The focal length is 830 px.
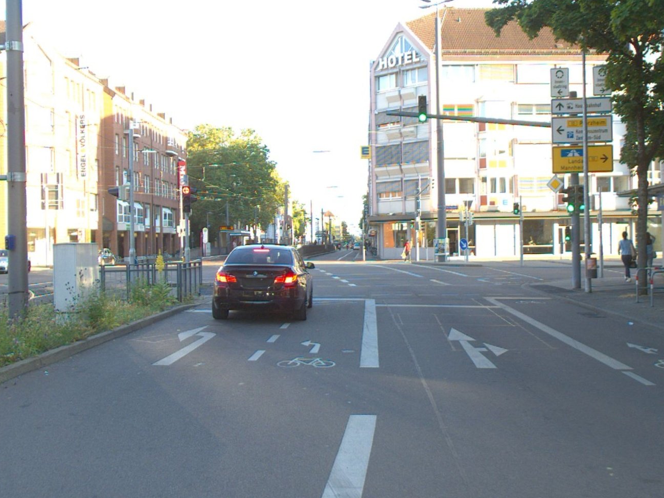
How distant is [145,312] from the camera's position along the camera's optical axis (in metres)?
17.2

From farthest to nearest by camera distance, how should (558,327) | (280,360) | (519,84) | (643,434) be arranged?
1. (519,84)
2. (558,327)
3. (280,360)
4. (643,434)

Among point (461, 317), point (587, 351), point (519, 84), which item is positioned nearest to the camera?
point (587, 351)

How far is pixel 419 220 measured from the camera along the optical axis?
67.3m

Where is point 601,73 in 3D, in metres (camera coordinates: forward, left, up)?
(26.29, -8.74, 5.41)

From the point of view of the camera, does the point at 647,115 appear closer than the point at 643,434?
No

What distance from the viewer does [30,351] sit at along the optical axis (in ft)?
34.8

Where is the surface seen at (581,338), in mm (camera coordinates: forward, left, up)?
(13937, -4262, -1464)

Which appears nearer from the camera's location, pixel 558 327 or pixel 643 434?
pixel 643 434

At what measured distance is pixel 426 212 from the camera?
6994cm

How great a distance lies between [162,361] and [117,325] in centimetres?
343

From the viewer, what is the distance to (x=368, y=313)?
720 inches

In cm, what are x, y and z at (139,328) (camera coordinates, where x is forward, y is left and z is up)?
(1487, 342, -135)

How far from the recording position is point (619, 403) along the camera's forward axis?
27.3ft

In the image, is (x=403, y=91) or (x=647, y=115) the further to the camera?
(x=403, y=91)

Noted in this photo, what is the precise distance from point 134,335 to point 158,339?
88cm

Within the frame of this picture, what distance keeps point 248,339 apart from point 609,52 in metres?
13.0

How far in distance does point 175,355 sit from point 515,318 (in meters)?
8.30

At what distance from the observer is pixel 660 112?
2142 cm

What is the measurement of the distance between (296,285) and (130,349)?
4345mm

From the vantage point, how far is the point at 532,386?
949 cm

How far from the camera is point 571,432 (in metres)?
7.05

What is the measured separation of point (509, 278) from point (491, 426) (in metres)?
26.5
